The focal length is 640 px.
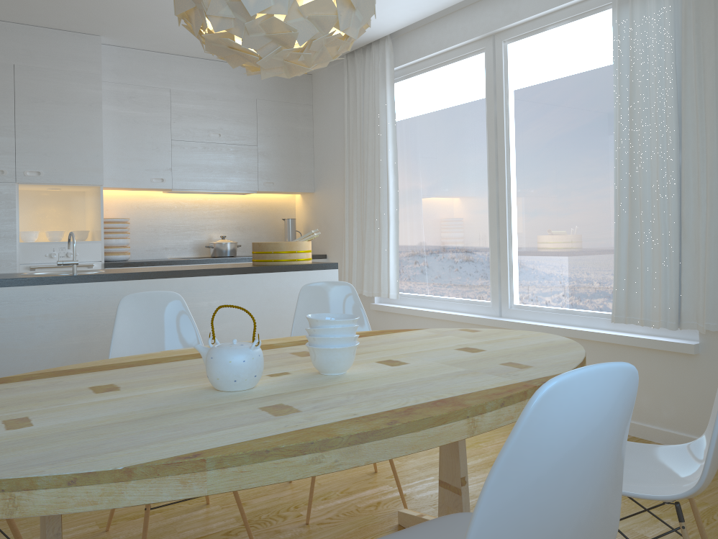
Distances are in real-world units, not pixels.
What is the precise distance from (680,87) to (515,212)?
1.33 meters

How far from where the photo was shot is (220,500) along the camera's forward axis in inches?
109

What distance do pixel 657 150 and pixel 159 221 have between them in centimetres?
416

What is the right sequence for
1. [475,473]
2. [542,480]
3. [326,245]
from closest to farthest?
[542,480] → [475,473] → [326,245]

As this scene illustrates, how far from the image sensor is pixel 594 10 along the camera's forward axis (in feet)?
11.9

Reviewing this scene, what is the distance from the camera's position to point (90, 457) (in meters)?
1.14

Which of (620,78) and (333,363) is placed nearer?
(333,363)

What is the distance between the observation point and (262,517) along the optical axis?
2.59 m

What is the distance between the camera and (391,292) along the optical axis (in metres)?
5.06

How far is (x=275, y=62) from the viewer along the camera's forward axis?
178 centimetres

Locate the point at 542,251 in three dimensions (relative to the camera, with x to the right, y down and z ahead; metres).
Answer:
(1.17, -0.12, 4.06)

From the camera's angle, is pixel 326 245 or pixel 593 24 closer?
pixel 593 24

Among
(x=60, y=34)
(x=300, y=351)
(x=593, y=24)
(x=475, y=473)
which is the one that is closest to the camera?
(x=300, y=351)

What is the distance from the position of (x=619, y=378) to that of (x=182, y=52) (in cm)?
509

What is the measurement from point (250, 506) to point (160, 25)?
138 inches

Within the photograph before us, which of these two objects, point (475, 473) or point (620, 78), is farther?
point (620, 78)

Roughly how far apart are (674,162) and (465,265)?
5.84 feet

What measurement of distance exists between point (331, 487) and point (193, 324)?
0.95 m

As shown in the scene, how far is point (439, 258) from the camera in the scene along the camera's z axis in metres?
4.86

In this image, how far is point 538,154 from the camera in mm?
4030

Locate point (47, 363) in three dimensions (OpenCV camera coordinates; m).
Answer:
(-1.48, 0.45, 3.05)

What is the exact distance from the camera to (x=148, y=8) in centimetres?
425

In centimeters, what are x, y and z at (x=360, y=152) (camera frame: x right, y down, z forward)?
(2, -100, 535)
